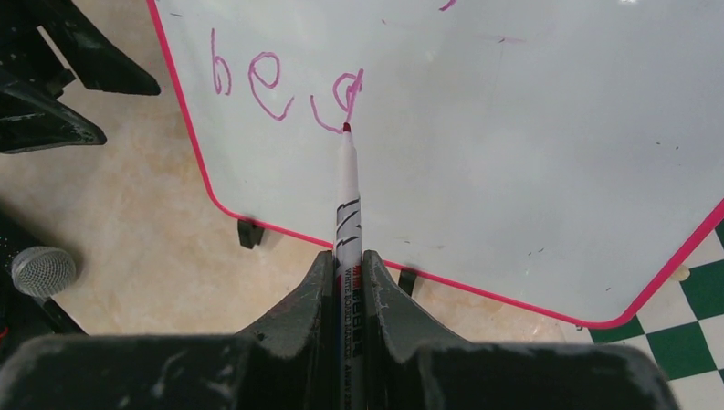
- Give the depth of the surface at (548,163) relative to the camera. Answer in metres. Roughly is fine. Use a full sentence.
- Seen from the camera, the surface at (548,163) lies at a depth of 0.22 metres.
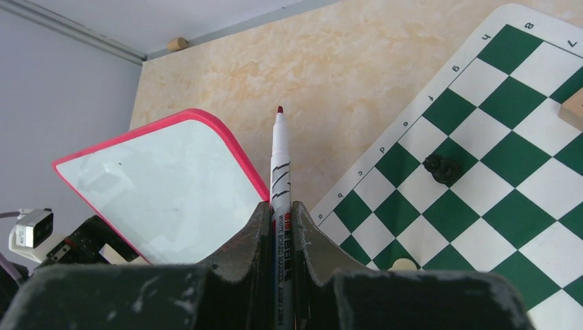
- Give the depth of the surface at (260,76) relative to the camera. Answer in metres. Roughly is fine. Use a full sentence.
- Seen from the camera, the surface at (260,76) lies at a depth of 0.50 metres.
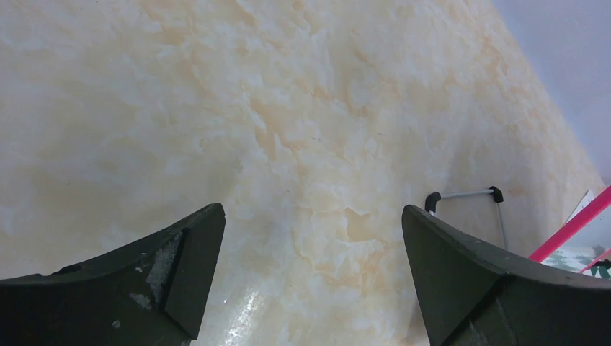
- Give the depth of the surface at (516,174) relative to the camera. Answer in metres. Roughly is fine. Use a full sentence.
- Seen from the camera, the surface at (516,174) lies at a depth of 0.46 metres.
